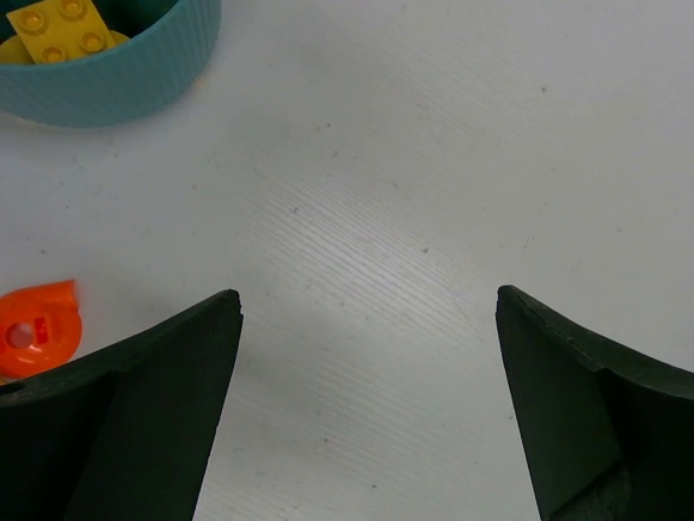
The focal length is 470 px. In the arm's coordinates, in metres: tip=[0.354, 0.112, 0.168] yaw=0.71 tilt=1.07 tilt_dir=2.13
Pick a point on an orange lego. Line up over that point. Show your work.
Orange lego: pixel (62, 28)
Spot straight below the gripper: (313, 310)
Offset right in the image ≈ -0.116 m
Offset up in the image ≈ 0.113 m
Image right, in the arm's axes = (cos(yaw), sin(yaw)) = (cos(0.71), sin(0.71)) = (0.758, 0.652)
Image up, in the arm's axes = (-sin(yaw), cos(yaw)) = (-0.652, 0.758)
Move = offset right × image right + offset up × image up = -0.116 × (0.758, 0.652) + 0.113 × (-0.652, 0.758) = (-0.162, 0.010) m
New position = tip + move = (0.354, 0.112) + (-0.162, 0.010) = (0.192, 0.122) m
Length of the move = √((-0.162)² + 0.010²) = 0.162 m
Lined up before moving (within 0.02 m)? 0.162 ≥ 0.02, so no
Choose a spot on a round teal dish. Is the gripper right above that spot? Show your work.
Round teal dish: pixel (160, 1)
Spot straight below the gripper: (313, 310)
Offset right in the image ≈ -0.079 m
Offset up in the image ≈ 0.130 m
Image right, in the arm's axes = (cos(yaw), sin(yaw)) = (cos(0.71), sin(0.71)) = (0.758, 0.652)
Image up, in the arm's axes = (-sin(yaw), cos(yaw)) = (-0.652, 0.758)
Move = offset right × image right + offset up × image up = -0.079 × (0.758, 0.652) + 0.130 × (-0.652, 0.758) = (-0.145, 0.047) m
New position = tip + move = (0.354, 0.112) + (-0.145, 0.047) = (0.209, 0.159) m
Length of the move = √((-0.145)² + 0.047²) = 0.152 m
Lined up (within 0.02 m)? 0.152 ≥ 0.02, so no
